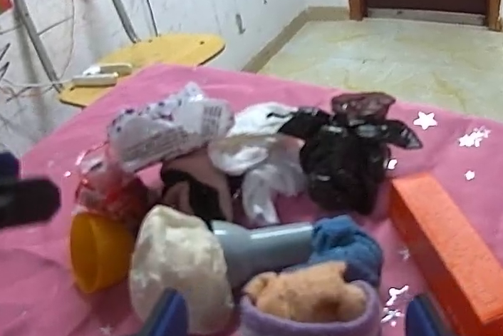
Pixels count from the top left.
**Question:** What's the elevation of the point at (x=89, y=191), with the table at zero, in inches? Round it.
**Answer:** Its height is 2 inches.

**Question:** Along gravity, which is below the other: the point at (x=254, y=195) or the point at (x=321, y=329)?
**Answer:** The point at (x=254, y=195) is lower.

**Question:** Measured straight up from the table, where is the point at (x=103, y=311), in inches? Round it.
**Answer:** It's 0 inches up.

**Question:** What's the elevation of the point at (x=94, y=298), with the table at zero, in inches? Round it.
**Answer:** It's 0 inches up.

